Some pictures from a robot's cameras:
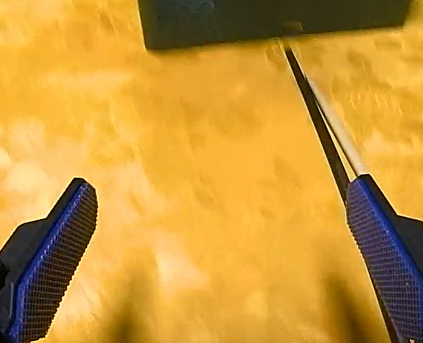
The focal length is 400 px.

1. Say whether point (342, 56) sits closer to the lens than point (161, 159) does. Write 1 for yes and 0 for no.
0
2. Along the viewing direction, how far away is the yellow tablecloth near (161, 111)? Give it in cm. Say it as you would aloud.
twenty-four centimetres
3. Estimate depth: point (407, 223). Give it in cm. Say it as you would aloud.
nine centimetres
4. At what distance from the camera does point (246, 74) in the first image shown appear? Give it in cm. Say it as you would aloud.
twenty-five centimetres
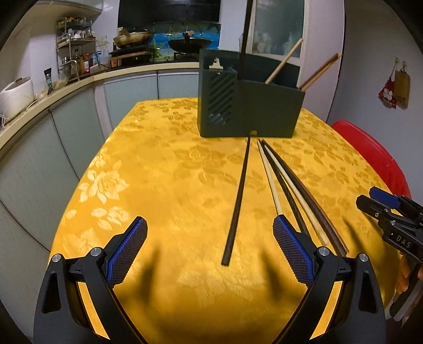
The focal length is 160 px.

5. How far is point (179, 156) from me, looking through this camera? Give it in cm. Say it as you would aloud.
twenty-five centimetres
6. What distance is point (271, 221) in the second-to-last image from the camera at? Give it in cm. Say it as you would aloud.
twenty centimetres
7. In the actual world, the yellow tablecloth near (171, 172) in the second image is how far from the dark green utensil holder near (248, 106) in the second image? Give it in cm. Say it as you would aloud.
eighteen centimetres
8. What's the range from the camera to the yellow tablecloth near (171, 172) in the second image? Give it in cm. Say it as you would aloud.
twenty-two centimetres
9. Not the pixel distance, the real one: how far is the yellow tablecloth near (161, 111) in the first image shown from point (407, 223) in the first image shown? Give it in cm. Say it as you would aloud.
seventeen centimetres
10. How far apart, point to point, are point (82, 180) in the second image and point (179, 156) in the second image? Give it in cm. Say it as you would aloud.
sixteen centimetres
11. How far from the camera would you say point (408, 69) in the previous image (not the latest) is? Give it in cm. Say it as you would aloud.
twenty-five centimetres
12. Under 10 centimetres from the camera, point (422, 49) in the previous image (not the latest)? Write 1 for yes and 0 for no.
0
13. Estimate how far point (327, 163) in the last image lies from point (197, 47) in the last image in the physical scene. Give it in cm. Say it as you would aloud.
one hundred nine centimetres
